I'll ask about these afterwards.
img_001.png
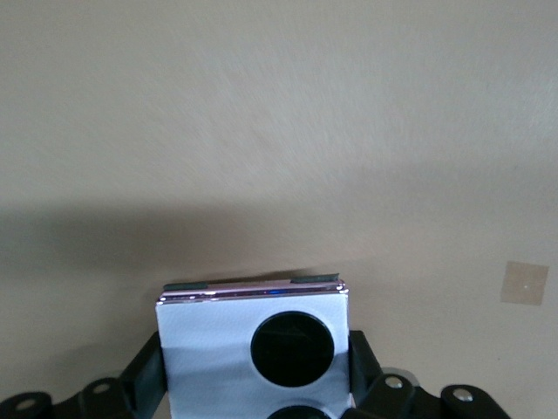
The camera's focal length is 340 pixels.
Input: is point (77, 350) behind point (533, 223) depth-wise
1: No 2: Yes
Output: 1
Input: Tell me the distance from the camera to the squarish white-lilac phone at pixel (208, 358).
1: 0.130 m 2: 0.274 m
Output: 1
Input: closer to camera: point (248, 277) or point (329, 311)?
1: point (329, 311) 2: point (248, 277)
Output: 1
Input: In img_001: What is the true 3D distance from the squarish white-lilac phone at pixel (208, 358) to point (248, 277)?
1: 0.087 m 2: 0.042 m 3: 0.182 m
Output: 2
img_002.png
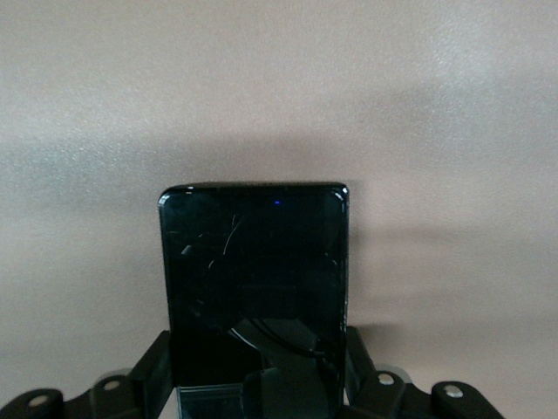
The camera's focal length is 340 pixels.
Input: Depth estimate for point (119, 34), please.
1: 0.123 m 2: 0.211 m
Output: 1
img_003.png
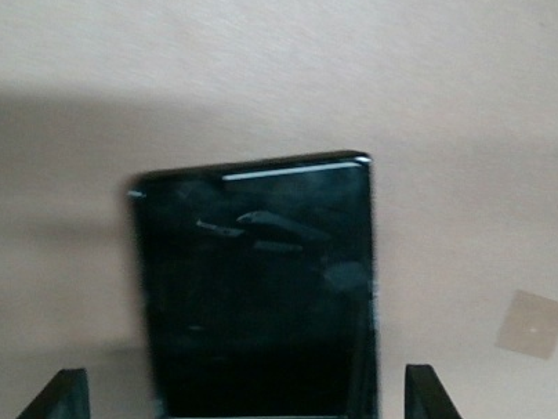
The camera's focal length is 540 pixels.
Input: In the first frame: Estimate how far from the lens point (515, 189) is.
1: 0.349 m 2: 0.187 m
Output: 2
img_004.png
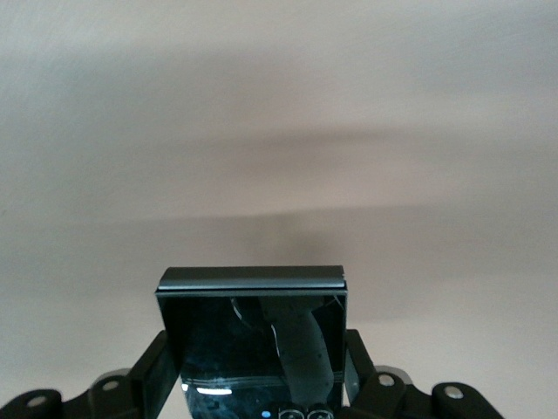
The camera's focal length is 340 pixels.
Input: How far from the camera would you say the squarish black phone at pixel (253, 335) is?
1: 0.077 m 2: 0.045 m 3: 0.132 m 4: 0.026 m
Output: 3
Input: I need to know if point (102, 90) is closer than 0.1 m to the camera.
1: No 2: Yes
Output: 1
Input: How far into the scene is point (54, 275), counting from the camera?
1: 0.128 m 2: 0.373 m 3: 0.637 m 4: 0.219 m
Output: 4
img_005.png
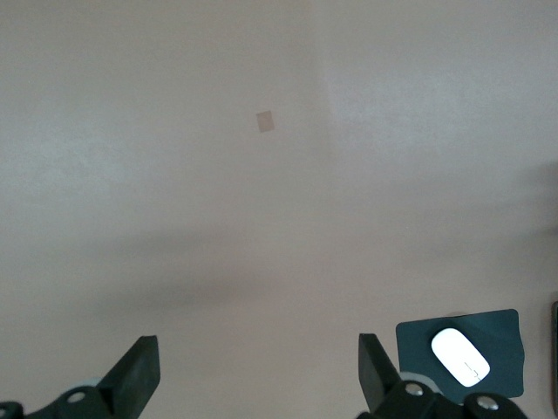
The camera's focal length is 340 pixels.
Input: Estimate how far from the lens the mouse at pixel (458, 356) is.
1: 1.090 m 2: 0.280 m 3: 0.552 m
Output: 3
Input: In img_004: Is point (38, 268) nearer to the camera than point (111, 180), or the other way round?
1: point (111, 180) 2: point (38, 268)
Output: 1
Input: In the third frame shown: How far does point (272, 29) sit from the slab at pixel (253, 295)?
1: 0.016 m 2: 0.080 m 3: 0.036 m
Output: 2
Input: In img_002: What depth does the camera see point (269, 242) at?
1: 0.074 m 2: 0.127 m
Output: 2
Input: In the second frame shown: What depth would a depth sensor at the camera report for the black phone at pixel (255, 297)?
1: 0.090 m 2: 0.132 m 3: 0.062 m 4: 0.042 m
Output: 2
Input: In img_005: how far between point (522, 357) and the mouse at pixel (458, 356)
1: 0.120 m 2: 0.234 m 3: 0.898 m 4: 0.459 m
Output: 1
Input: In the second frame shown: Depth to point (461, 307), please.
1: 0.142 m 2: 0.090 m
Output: 1
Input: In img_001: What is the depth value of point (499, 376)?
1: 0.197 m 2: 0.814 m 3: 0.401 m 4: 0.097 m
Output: 1
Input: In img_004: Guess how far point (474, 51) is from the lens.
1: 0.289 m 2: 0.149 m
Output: 2
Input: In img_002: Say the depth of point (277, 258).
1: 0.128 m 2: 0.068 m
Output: 1
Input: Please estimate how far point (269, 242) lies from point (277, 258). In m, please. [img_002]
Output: 0.007 m
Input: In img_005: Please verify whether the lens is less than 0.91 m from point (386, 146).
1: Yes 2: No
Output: 1
